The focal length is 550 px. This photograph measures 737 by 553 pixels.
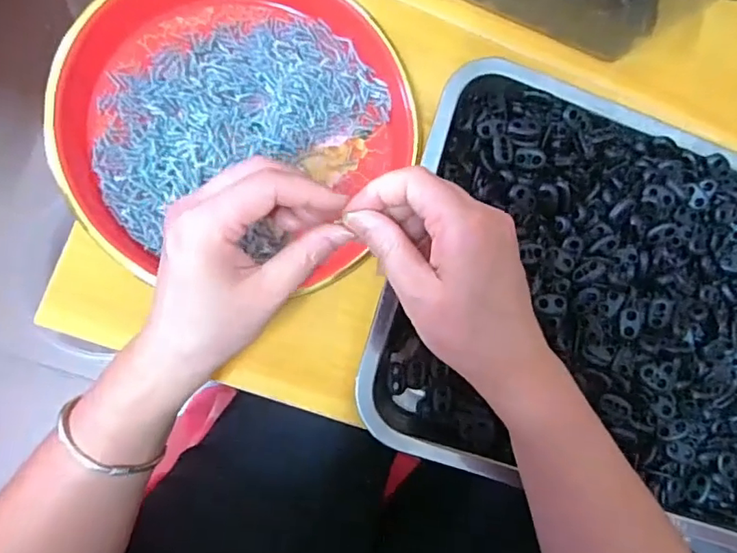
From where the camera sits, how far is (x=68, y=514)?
275 millimetres

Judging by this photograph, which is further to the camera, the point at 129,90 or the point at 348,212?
the point at 129,90

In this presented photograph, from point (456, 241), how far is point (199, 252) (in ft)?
0.376

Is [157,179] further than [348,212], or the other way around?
[157,179]

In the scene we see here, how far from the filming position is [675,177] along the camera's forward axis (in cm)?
38.3

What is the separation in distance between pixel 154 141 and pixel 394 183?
179 mm

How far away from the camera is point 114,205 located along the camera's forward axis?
354mm

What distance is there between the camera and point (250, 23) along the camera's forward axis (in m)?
0.393

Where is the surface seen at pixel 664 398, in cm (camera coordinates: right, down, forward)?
(19.4, 8.0, 35.1)

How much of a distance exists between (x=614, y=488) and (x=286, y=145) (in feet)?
0.938

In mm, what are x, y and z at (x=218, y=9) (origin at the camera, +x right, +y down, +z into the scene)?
(-103, -182, 395)

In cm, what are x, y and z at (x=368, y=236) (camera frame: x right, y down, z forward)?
(0.1, -1.9, 27.1)

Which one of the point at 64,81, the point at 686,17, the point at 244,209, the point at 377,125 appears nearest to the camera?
the point at 244,209

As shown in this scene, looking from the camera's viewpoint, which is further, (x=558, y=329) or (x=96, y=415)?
(x=558, y=329)

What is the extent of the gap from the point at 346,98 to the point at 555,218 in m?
0.165

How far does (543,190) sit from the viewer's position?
1.196 feet

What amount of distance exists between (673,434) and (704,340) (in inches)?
2.65

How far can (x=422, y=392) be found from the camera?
38.3 centimetres

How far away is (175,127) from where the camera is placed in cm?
36.5

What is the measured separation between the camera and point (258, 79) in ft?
1.246

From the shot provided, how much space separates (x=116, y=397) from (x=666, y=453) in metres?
0.345

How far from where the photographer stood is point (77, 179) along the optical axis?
343mm

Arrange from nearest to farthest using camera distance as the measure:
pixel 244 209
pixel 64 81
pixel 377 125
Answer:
pixel 244 209
pixel 64 81
pixel 377 125
